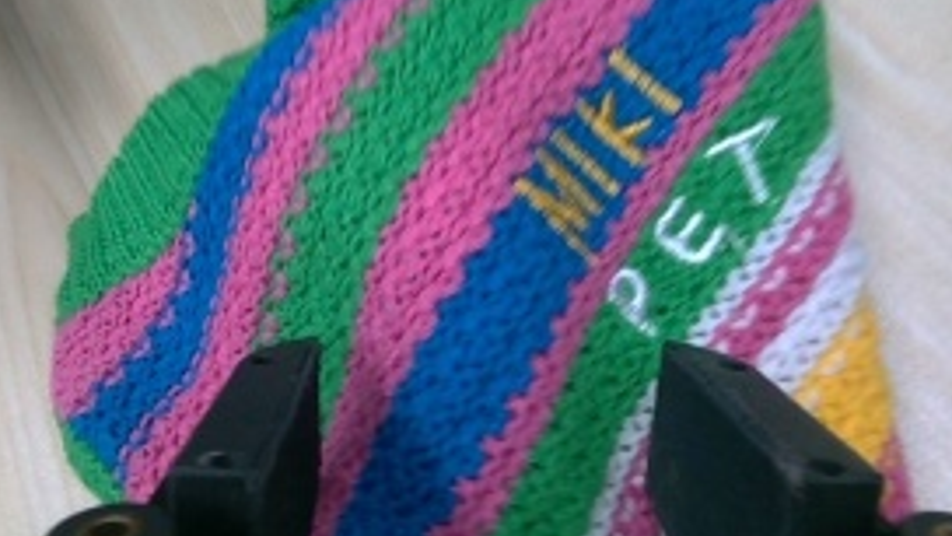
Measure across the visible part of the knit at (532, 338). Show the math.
Actual size ≈ 13.5 cm
Edge pixels: (57, 338), (876, 338)
Apparent size = 876 − 57 = 819 px
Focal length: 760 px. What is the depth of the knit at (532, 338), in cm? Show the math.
Depth = focal length × actual size ÷ apparent size = 760 × 13.5 ÷ 819 = 12.5 cm
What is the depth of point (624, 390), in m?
0.103
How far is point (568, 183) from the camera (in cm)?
12.9
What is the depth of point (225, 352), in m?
0.121
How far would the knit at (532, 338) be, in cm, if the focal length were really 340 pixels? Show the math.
Depth = focal length × actual size ÷ apparent size = 340 × 13.5 ÷ 819 = 5.6 cm
